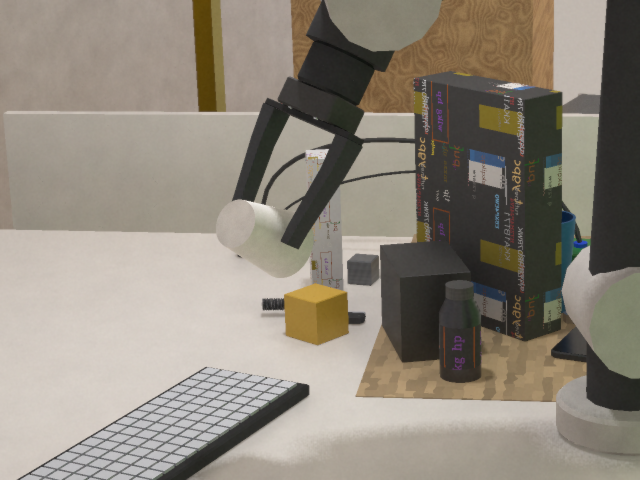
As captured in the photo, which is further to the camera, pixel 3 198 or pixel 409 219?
pixel 3 198

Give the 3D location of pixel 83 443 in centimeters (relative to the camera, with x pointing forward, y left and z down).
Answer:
(161.5, 22.9, 19.7)

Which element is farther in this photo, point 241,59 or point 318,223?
point 241,59

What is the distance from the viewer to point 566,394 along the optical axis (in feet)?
5.380

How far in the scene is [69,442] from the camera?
1662 mm

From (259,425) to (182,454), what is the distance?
115 mm

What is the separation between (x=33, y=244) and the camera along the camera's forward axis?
2.341 meters

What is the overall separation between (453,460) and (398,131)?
38.34 inches

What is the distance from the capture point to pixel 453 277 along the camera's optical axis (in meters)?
1.819

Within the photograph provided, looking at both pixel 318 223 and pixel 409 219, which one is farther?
pixel 409 219

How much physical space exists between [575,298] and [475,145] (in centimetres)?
33.2

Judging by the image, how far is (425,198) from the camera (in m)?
1.975

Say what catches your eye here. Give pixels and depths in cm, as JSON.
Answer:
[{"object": "block", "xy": [363, 269], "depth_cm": 210.4}]

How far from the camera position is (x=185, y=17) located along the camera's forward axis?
571.2cm

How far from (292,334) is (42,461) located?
1.327ft

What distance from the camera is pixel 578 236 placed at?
2074 mm

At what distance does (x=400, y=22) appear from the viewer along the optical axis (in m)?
1.502

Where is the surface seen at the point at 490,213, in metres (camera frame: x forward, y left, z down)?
(1.890, -0.193, -0.030)
